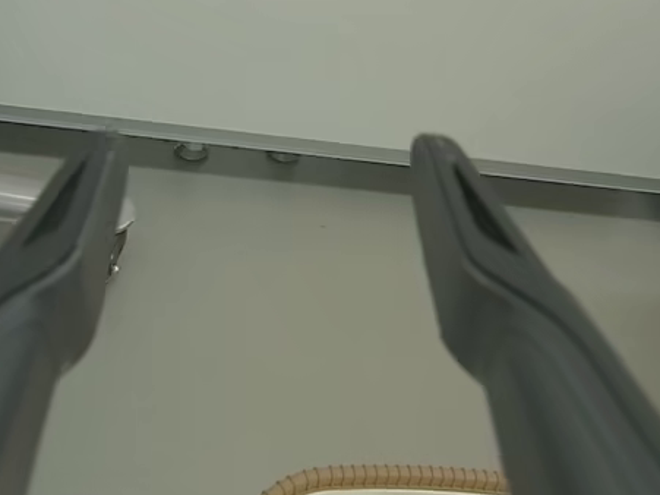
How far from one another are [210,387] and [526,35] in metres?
0.42

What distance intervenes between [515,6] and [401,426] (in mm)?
378

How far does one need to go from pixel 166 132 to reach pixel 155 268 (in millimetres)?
137

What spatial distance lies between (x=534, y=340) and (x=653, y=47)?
0.70m

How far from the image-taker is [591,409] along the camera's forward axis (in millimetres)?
70

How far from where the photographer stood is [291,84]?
67.4 cm

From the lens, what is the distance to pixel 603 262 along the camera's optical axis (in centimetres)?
82.6

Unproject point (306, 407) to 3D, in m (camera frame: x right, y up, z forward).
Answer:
(-0.020, -0.130, 0.622)

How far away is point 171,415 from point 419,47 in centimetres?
38.9

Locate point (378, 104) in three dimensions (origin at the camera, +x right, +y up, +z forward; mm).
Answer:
(50, 142, 704)

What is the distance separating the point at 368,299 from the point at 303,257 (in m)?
0.08

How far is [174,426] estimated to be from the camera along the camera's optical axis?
581 millimetres

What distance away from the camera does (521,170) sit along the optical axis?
791mm

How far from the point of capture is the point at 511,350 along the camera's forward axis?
0.08 metres

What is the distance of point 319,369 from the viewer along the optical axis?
0.65 meters

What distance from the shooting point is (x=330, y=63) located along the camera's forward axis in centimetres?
66.0

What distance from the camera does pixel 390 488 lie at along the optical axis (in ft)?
1.44

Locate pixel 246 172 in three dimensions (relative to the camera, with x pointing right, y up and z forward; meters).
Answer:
(-0.092, 0.085, 0.796)
